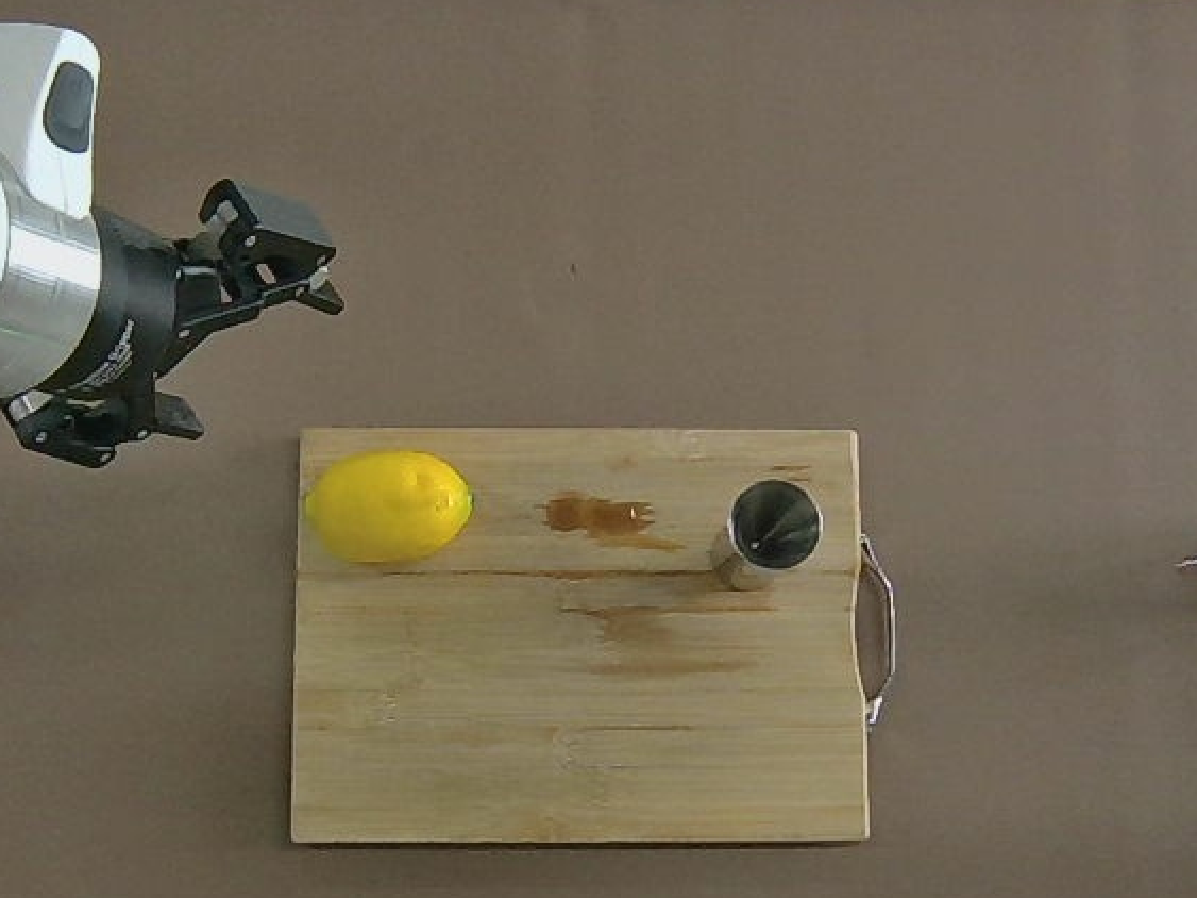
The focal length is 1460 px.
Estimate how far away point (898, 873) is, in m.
0.857
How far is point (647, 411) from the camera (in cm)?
89.0
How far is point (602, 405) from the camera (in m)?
0.893
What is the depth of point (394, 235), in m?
0.908
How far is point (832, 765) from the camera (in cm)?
84.9
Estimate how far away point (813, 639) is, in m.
0.856
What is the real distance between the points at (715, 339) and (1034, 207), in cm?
22.1
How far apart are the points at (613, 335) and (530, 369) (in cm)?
5.5
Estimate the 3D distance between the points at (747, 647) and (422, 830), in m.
0.217
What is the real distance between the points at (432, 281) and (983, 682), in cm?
41.3
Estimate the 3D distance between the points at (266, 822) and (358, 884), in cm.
6.5
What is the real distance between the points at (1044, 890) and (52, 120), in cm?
67.6
